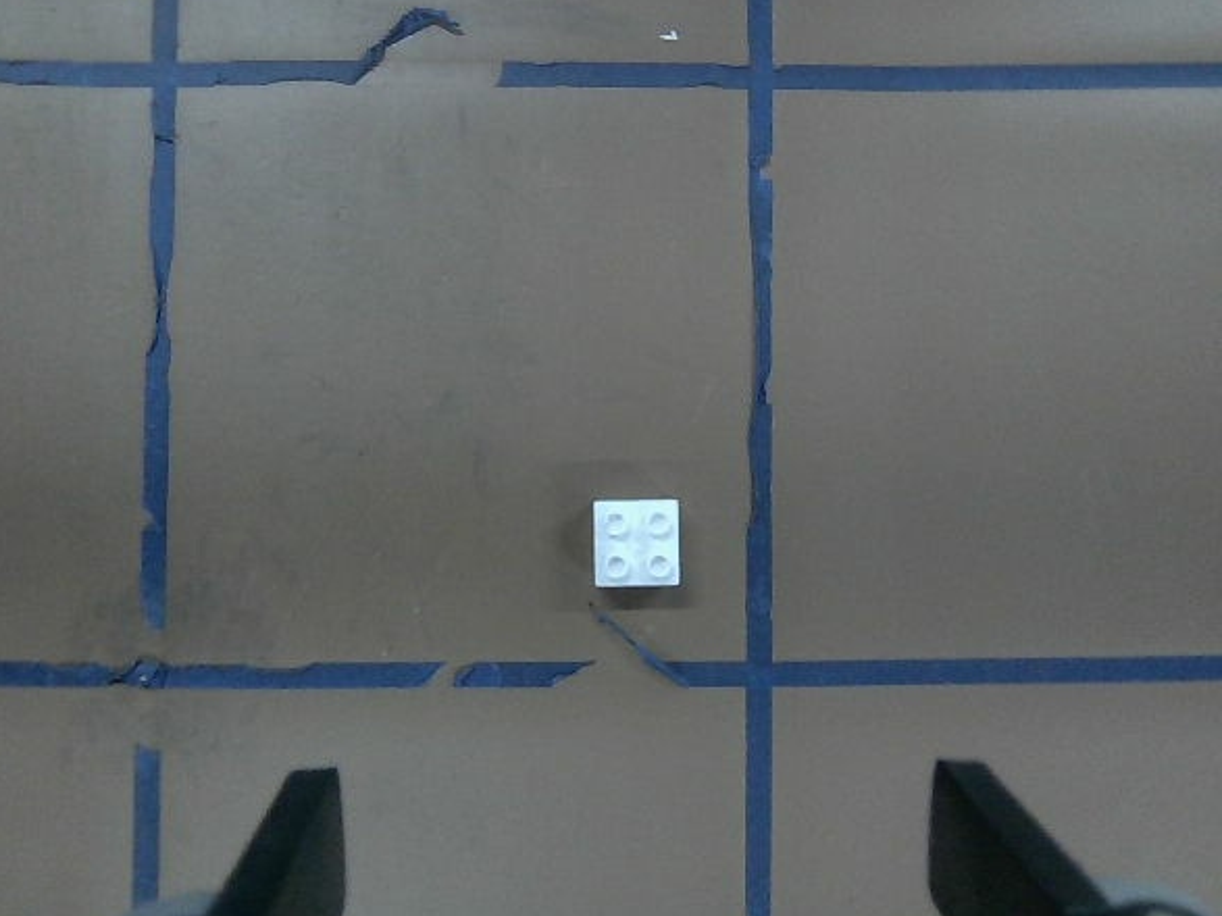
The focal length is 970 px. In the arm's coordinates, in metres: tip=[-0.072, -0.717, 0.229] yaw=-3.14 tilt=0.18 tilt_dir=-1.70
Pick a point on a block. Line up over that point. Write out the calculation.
Block: at (635, 533)
Where the gripper would land: (581, 623)
Error right in the picture ≈ 0.020 m
Error up in the picture ≈ 0.035 m
Picture right, in the arm's axes = (cos(yaw), sin(yaw)) = (cos(-3.14), sin(-3.14)) = (-1.000, -0.002)
Picture up, in the arm's axes = (-sin(yaw), cos(yaw)) = (0.002, -1.000)
Move = error right × picture right + error up × picture up = 0.020 × (-1.000, -0.002) + 0.035 × (0.002, -1.000) = (-0.020, -0.035) m
New position = tip + move = (-0.072, -0.717) + (-0.020, -0.035) = (-0.092, -0.752) m
Distance to move = √((-0.020)² + (-0.035)²) = 0.040 m
Lined up to begin with (within 0.02 m)? 0.040 ≥ 0.02, so no
